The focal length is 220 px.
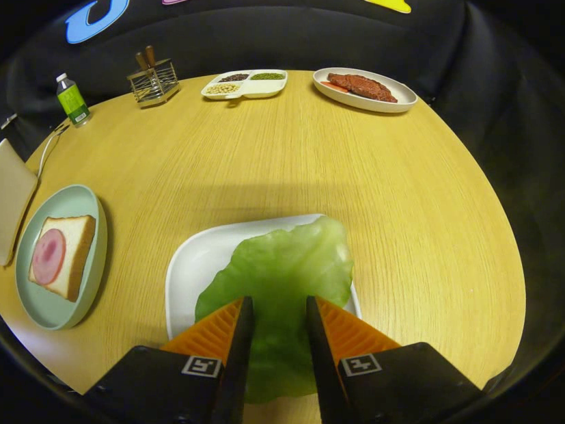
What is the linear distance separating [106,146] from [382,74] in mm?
724

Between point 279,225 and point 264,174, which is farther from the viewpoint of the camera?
point 264,174

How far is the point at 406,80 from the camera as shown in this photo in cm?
50.0

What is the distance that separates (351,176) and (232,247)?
14.9cm

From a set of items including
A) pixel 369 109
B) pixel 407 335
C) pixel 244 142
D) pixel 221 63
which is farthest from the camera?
pixel 221 63

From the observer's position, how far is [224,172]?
0.780 ft

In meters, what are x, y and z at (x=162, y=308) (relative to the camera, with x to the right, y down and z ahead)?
(-0.097, 0.089, 0.147)

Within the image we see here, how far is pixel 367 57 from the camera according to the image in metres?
0.445

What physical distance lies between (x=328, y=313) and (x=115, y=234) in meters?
0.220

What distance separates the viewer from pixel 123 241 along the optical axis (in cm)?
18.4

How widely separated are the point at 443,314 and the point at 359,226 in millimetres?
122

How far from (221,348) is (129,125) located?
0.474 metres

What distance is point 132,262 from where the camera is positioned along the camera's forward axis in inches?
6.68

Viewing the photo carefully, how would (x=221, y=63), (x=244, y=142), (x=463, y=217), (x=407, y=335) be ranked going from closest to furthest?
(x=407, y=335), (x=463, y=217), (x=244, y=142), (x=221, y=63)

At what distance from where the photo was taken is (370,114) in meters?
0.317

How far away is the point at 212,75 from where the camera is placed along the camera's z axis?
472mm

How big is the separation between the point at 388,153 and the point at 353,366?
27.2 cm

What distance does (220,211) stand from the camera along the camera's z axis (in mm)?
204

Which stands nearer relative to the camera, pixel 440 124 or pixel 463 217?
pixel 463 217

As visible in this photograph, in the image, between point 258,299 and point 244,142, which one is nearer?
point 258,299

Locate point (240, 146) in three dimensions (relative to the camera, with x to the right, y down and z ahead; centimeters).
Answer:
(-5.3, -9.6, 26.9)

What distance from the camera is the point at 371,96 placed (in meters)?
0.321

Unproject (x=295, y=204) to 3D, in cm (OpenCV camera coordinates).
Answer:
(1.2, -0.8, 20.8)
